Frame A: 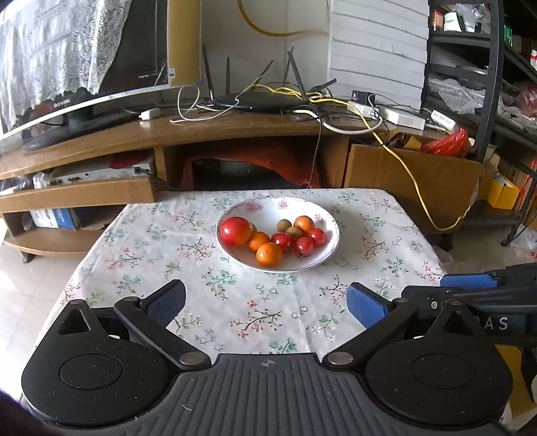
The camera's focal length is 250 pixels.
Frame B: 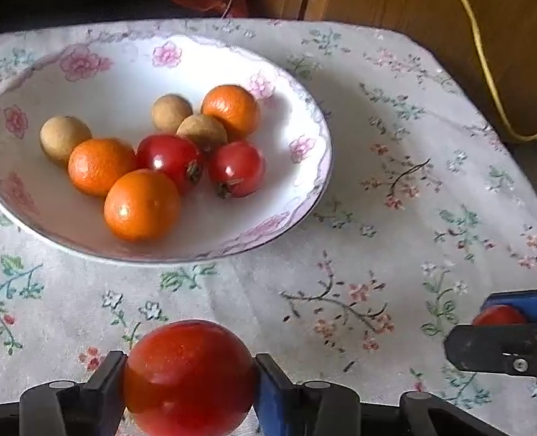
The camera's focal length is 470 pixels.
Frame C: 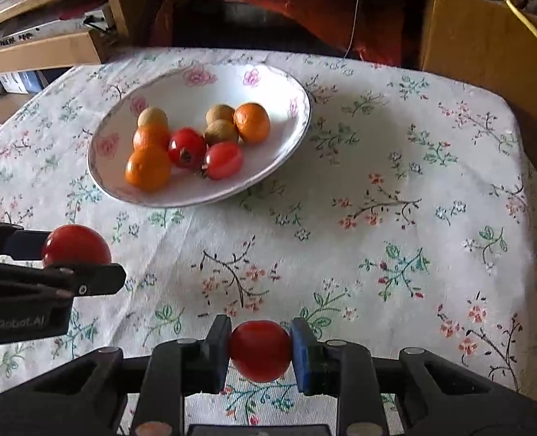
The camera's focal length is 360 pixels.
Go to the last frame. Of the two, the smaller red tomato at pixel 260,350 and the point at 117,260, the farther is the point at 117,260.
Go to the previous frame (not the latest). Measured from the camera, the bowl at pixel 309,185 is 225 mm away.
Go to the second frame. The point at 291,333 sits 206 mm from the camera.
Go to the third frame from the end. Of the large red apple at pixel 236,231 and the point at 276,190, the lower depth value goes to the large red apple at pixel 236,231.
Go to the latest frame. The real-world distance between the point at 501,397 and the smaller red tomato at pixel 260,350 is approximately 86 mm.
